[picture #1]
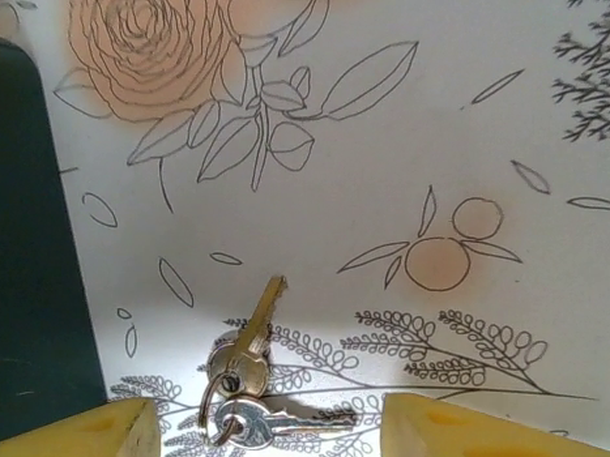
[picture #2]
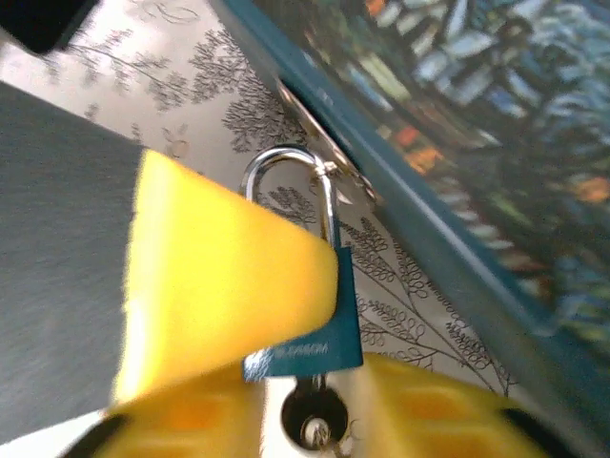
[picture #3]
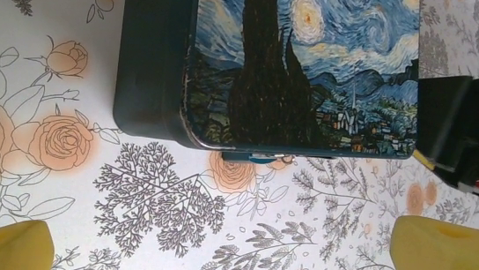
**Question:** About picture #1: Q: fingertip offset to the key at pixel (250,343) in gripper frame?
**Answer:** Move the gripper 0.2 in left, 0.1 in up and 0.8 in forward.

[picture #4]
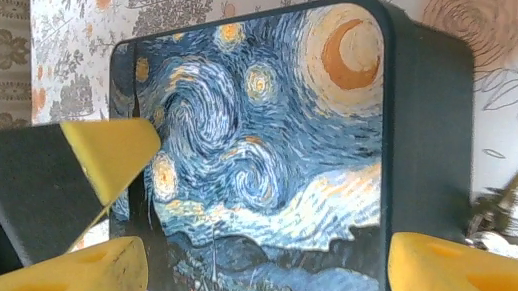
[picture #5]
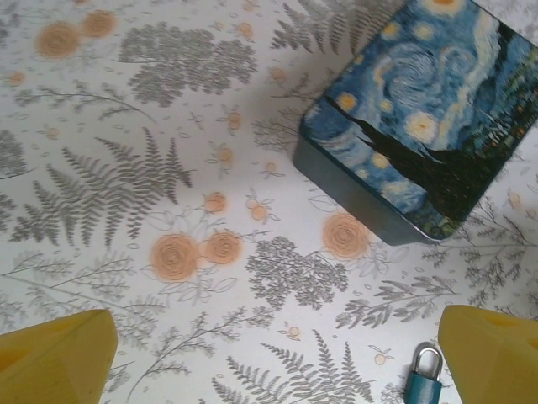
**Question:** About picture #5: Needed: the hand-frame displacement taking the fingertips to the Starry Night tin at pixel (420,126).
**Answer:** Travel 4.0 in right, 0.8 in up and 6.2 in forward.

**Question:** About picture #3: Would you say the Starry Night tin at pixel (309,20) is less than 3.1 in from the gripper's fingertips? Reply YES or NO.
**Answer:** NO

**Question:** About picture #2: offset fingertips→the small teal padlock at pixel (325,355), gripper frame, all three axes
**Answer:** 0.1 in right, 0.8 in up and 0.6 in back, relative to the hand.

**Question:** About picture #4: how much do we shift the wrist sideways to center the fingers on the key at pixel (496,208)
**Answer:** My estimate is 3.6 in right.

